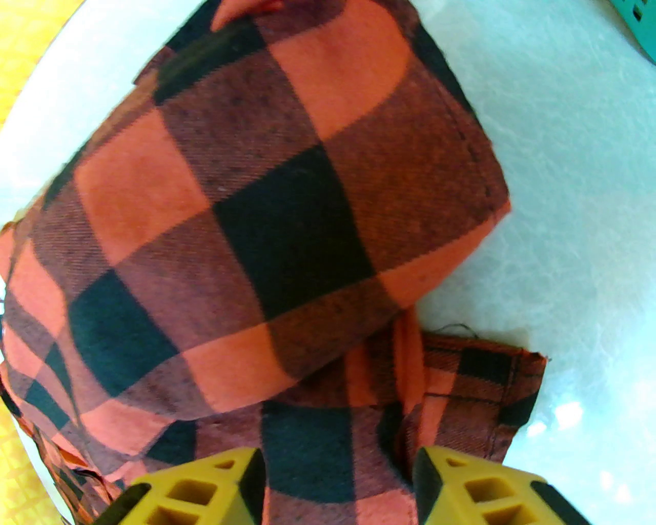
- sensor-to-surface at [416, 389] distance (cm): 10
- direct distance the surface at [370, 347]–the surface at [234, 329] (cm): 4
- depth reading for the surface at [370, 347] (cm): 10
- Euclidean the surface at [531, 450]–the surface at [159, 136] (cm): 16
